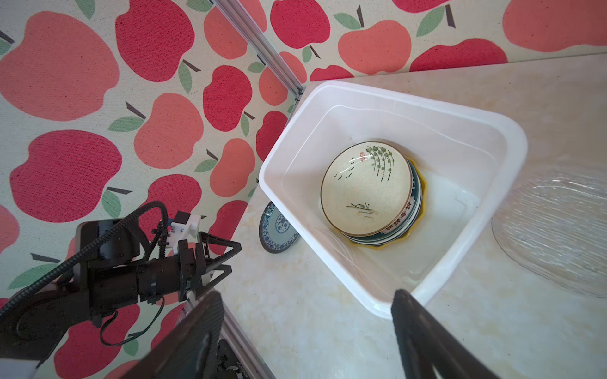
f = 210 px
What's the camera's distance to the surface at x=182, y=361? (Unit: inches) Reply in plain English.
Looking through the camera, the surface at x=182, y=361 is about 2.6 inches away.
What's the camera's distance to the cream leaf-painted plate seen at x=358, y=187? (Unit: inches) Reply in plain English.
Looking through the camera, the cream leaf-painted plate seen at x=358, y=187 is about 17.0 inches away.
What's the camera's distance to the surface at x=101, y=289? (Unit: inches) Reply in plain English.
Looking through the camera, the surface at x=101, y=289 is about 11.5 inches away.
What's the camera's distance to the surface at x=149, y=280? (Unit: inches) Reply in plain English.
Looking through the camera, the surface at x=149, y=280 is about 12.7 inches away.
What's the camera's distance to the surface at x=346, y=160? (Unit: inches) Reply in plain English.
Looking through the camera, the surface at x=346, y=160 is about 18.0 inches away.
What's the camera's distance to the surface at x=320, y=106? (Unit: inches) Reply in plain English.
Looking through the camera, the surface at x=320, y=106 is about 16.8 inches away.
